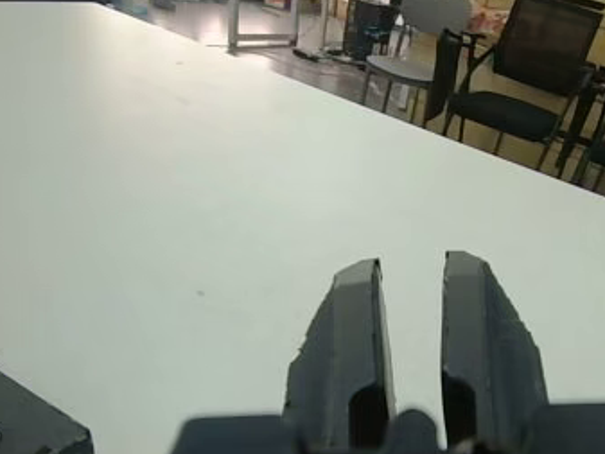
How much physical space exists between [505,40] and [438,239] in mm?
2684

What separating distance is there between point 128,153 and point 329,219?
173mm

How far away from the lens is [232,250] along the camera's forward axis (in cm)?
35.9

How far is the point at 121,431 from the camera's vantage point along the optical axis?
0.726ft

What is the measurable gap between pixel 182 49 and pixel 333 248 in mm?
536

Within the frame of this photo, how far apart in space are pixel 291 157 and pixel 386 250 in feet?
0.573

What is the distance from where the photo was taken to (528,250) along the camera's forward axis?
41.0cm

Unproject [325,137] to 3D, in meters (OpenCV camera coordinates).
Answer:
(0.026, -0.094, 0.587)

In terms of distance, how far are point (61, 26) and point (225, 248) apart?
590 millimetres

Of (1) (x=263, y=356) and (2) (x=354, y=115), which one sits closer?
(1) (x=263, y=356)

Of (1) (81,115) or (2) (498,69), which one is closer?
(1) (81,115)

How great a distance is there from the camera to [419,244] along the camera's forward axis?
0.398 m

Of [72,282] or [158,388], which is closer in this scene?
[158,388]

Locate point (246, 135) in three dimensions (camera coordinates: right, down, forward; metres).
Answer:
(-0.051, -0.088, 0.558)

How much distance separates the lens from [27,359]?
25.3cm

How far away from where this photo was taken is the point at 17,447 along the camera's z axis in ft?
0.588

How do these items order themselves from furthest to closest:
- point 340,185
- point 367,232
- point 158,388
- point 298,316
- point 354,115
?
point 354,115
point 340,185
point 367,232
point 298,316
point 158,388

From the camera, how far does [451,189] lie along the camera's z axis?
50.5 centimetres

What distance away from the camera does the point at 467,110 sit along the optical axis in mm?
2564

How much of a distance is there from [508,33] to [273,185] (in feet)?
8.818

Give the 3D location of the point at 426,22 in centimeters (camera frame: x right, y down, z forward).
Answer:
(61.9, -102.1, 272.7)

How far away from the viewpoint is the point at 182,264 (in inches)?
13.33

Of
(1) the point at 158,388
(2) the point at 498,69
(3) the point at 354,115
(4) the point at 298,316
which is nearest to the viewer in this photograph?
(1) the point at 158,388
